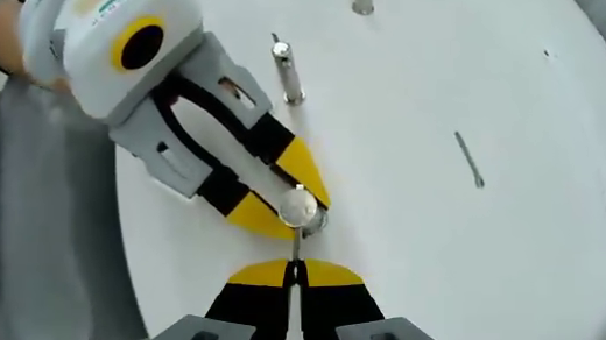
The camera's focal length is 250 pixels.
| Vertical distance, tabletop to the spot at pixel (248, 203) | 5.5cm |
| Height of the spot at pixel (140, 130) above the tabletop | 9.3cm |
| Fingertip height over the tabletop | 4.4cm |
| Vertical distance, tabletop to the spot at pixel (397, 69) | 0.0cm |
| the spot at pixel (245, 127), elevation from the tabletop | 6.6cm |
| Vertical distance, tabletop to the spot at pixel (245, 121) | 6.7cm |
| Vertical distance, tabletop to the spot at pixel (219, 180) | 6.3cm |
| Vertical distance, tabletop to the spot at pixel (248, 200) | 5.6cm |
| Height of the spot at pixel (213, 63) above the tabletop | 8.6cm |
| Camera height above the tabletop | 18.2cm |
